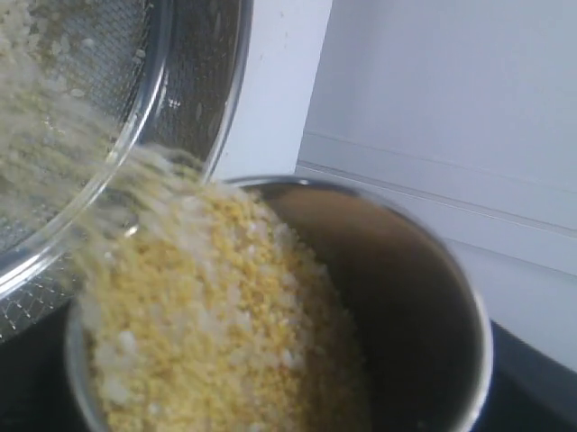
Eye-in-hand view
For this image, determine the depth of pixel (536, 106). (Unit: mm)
About 760 mm

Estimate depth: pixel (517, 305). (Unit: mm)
About 785 mm

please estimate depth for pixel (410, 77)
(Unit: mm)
About 863 mm

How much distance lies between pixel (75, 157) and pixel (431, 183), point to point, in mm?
About 753 mm

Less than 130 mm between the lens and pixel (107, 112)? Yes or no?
No

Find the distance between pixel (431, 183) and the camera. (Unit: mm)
About 855 mm

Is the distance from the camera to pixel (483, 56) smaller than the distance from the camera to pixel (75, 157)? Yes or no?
No

